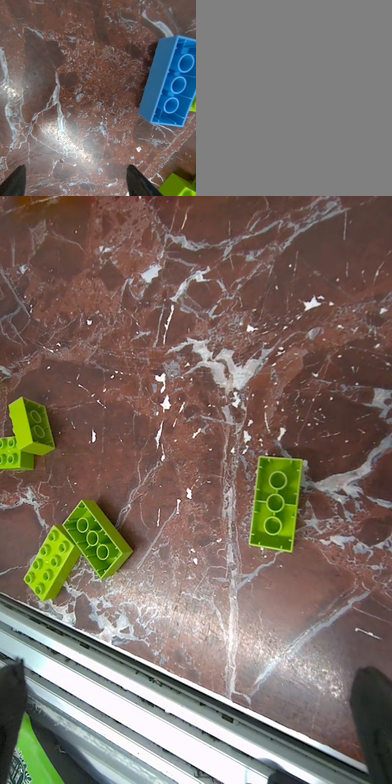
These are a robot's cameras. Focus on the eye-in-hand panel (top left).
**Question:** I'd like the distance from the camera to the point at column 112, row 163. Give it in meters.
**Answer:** 0.15 meters

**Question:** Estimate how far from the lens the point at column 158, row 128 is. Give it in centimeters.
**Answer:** 15 centimeters

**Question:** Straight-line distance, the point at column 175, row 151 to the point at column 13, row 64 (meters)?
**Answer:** 0.19 meters

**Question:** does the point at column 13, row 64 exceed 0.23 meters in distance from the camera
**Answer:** no

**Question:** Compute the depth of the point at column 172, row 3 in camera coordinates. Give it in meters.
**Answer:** 0.12 meters

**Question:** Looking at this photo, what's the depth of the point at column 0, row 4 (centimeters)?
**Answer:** 9 centimeters

